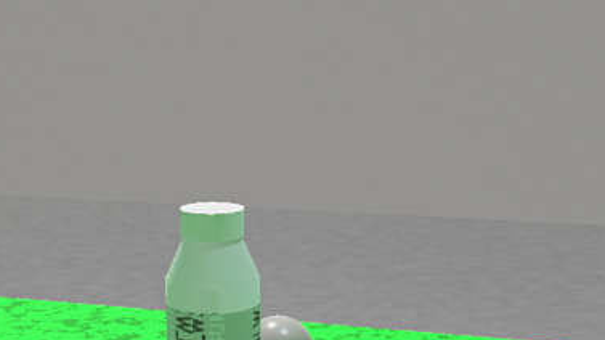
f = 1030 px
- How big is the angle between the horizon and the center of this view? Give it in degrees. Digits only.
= 8
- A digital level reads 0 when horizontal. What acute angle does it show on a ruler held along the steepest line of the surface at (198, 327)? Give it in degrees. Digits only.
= 90
